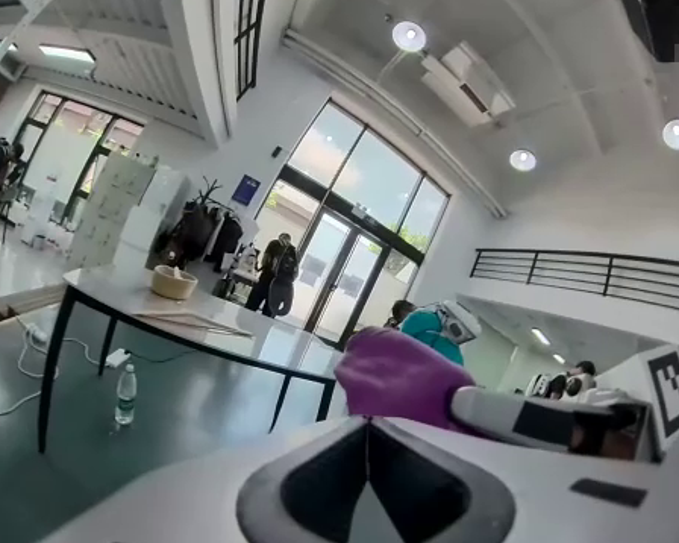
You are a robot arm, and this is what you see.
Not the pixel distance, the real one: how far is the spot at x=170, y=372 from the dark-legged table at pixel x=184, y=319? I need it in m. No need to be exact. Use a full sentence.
The vector from the spot at x=170, y=372 to the dark-legged table at pixel x=184, y=319 has a length of 1.6 metres.
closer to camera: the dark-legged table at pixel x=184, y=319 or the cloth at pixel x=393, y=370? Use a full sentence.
Checking the dark-legged table at pixel x=184, y=319 against the cloth at pixel x=393, y=370, the one with less depth is the cloth.
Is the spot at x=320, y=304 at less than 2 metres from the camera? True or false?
false
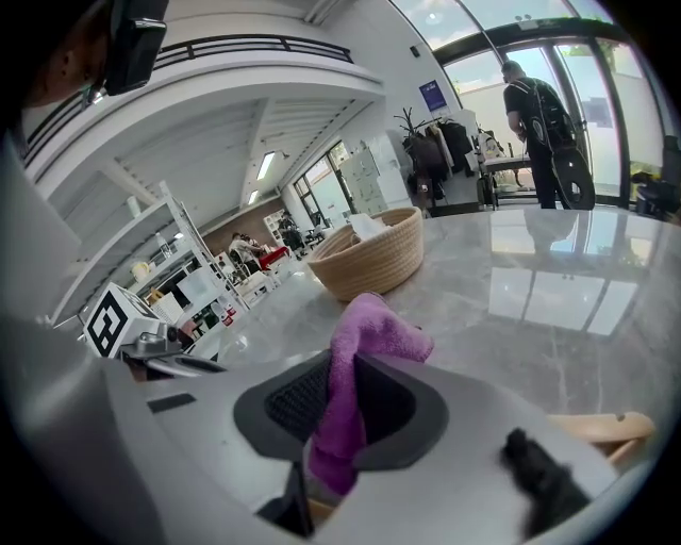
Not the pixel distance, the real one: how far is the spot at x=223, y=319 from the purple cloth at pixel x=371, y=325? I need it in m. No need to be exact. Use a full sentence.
The vector from the spot at x=223, y=319 to the purple cloth at pixel x=371, y=325 has a length of 1.6 metres.
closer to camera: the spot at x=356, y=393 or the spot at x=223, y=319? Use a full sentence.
Checking the spot at x=356, y=393 against the spot at x=223, y=319, the one with less depth is the spot at x=356, y=393.
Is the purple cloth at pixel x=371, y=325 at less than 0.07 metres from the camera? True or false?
false
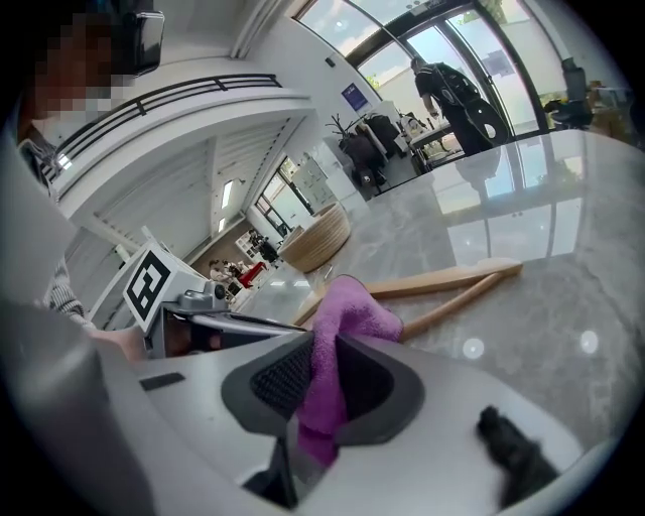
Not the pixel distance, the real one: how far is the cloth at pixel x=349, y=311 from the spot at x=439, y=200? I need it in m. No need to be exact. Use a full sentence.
The vector from the cloth at pixel x=349, y=311 to the spot at x=439, y=200 has a length of 0.3 metres.
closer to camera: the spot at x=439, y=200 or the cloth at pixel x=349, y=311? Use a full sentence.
Checking the spot at x=439, y=200 against the cloth at pixel x=349, y=311, the one with less depth is the cloth at pixel x=349, y=311.
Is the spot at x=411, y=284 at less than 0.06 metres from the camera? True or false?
false
